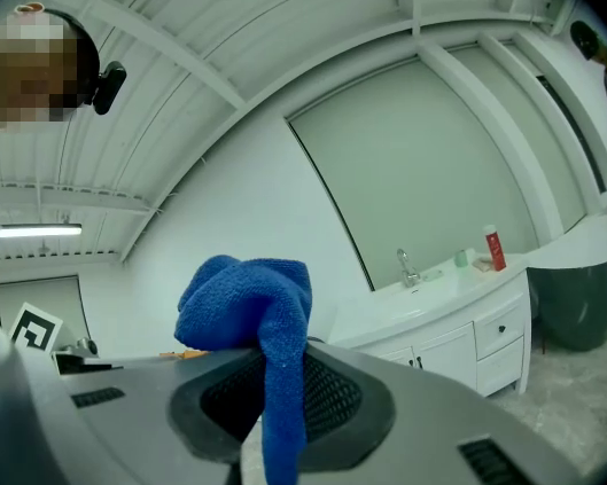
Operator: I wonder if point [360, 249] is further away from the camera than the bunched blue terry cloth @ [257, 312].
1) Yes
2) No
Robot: 1) Yes
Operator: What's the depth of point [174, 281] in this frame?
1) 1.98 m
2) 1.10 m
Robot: 1) 1.98 m
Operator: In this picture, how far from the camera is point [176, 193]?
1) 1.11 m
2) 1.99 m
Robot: 2) 1.99 m
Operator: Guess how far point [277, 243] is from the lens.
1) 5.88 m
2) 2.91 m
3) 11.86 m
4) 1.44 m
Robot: 4) 1.44 m
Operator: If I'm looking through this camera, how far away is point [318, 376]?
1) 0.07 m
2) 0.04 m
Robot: 1) 0.07 m
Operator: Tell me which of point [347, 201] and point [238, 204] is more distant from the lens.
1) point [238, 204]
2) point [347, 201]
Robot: 1) point [238, 204]
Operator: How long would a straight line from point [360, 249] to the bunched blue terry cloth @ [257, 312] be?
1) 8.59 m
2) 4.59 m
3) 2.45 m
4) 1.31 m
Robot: 4) 1.31 m
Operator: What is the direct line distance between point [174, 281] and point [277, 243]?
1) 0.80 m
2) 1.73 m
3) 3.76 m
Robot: 2) 1.73 m
